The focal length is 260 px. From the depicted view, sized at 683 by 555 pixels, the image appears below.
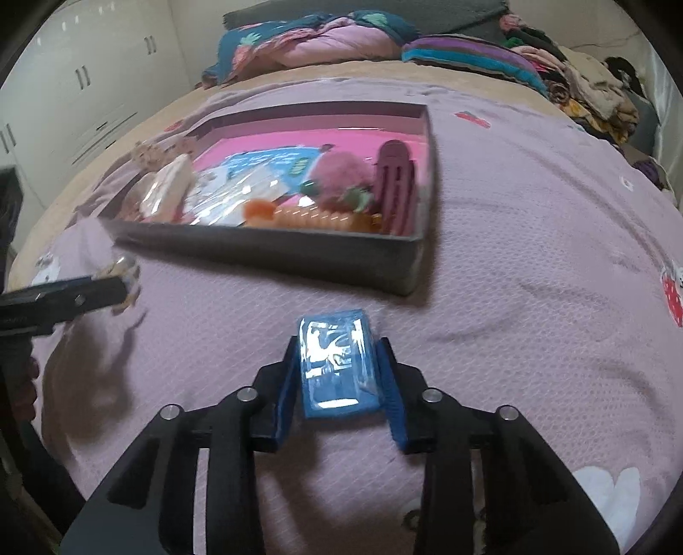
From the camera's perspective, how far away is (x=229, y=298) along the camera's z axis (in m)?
0.144

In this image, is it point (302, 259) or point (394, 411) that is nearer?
point (394, 411)

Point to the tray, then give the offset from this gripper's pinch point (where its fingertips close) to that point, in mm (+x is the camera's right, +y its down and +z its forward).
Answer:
(273, 252), offset (-36, -51, 7)

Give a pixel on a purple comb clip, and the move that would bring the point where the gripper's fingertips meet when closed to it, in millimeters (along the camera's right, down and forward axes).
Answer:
[394, 188], offset (36, -99, 37)

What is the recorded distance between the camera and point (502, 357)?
0.340 ft

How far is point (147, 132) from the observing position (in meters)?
0.625

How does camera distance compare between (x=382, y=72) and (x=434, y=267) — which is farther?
(x=382, y=72)

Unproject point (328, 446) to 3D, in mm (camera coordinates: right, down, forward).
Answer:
(-5, 69, 94)

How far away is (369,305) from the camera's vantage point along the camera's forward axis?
13.2 cm

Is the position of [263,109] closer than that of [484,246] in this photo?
No

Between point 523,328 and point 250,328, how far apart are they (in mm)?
142

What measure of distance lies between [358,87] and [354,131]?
0.802 feet

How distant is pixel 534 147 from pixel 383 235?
292 mm

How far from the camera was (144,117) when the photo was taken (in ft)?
5.110

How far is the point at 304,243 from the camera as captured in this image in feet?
0.407

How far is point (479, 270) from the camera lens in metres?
0.135

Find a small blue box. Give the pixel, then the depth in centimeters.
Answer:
[337, 363], 10.0 centimeters

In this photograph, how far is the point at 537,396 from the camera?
3.45 inches

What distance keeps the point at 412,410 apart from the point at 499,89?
2.836 ft

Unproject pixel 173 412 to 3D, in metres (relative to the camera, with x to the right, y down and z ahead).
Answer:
(-0.051, 0.041, 0.062)
